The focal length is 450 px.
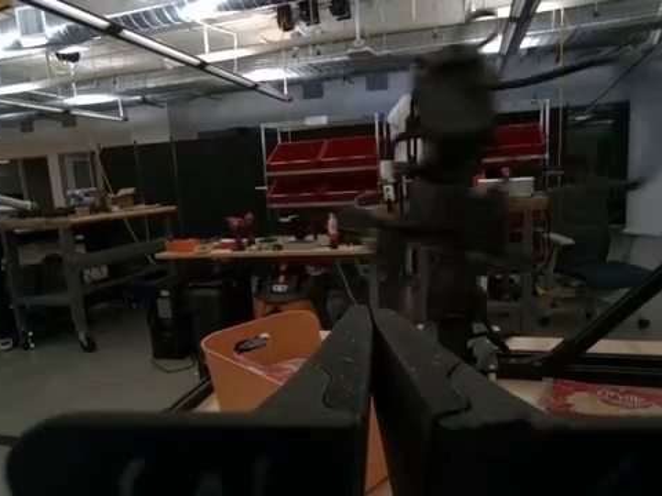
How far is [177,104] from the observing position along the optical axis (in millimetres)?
5204

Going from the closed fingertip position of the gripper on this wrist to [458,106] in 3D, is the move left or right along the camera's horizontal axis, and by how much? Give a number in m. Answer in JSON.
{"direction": "right", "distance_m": 0.087}

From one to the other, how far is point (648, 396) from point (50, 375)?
333.7 centimetres

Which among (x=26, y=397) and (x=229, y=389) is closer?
(x=229, y=389)

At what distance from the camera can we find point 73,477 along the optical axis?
0.035 meters

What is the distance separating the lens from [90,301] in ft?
11.655

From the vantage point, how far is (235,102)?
5.163 meters

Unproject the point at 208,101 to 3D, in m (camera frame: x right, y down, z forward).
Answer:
(-1.411, -1.699, 5.183)

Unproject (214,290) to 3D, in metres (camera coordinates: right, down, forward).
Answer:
(-0.759, 0.274, 2.920)

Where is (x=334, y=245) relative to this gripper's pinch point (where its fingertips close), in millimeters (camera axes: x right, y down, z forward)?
(12, -34, 2880)

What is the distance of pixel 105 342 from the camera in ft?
11.442

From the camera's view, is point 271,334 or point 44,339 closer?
point 271,334

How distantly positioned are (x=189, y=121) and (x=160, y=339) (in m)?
3.007

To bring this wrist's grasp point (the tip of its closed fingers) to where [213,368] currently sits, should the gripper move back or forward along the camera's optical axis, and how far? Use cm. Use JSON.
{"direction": "forward", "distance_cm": 43.7}

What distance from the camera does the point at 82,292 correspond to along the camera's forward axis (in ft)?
11.058

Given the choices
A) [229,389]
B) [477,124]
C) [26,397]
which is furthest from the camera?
[26,397]

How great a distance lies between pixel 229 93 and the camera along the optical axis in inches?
203.62

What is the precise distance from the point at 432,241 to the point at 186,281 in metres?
2.877

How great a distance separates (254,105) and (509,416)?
5431 millimetres

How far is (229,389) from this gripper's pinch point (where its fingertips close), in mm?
465

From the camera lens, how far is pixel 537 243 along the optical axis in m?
3.154

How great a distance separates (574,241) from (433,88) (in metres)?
3.245

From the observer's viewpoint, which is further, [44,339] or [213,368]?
[44,339]

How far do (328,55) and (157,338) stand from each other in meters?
3.376

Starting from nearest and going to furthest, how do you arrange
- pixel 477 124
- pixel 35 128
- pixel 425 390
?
pixel 425 390 → pixel 477 124 → pixel 35 128

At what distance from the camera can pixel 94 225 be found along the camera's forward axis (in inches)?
144.00

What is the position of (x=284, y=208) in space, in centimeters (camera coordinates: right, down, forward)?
(-37.2, -31.7, 362.2)
